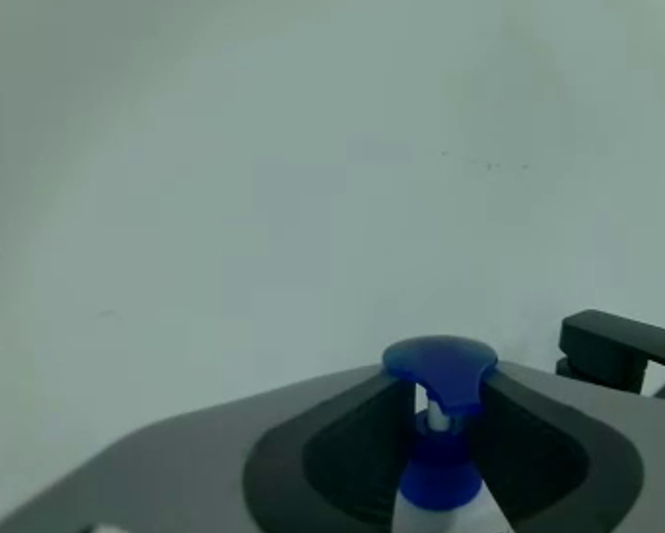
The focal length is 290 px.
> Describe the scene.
A grey and black gripper fills the bottom of the view, with a blue-topped pump bottle between its dark parts. Behind it is a mostly bare, pale surface, and a black object juts in from the right.
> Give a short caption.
A gripper is positioned around a bottle with a blue pump top, against a pale surface.
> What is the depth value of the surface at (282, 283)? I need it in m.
0.143
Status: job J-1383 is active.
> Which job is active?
The active job is J-1383.
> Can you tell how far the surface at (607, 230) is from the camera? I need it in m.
0.158
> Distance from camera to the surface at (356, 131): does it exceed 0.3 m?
No.
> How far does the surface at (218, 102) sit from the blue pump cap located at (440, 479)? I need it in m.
0.184
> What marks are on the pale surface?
A few small dark specks
